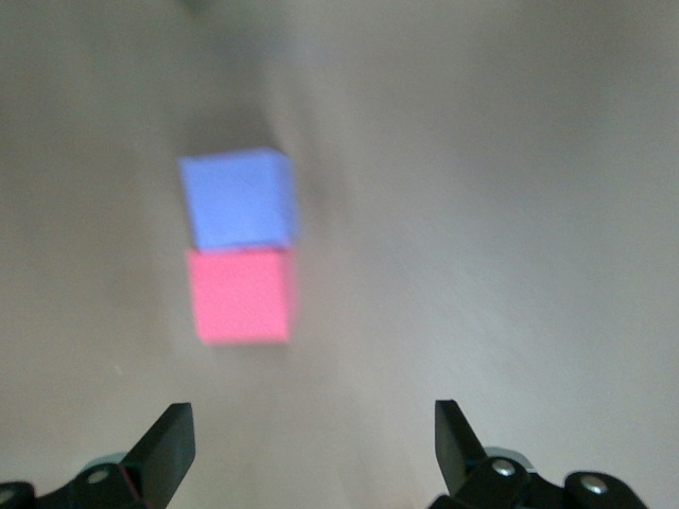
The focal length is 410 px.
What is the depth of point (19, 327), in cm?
33.9
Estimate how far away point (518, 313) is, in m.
0.320
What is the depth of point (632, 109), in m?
0.290
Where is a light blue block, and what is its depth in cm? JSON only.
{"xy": [239, 193], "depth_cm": 25.4}
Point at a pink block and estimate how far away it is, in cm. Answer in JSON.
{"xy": [244, 299], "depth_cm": 26.7}
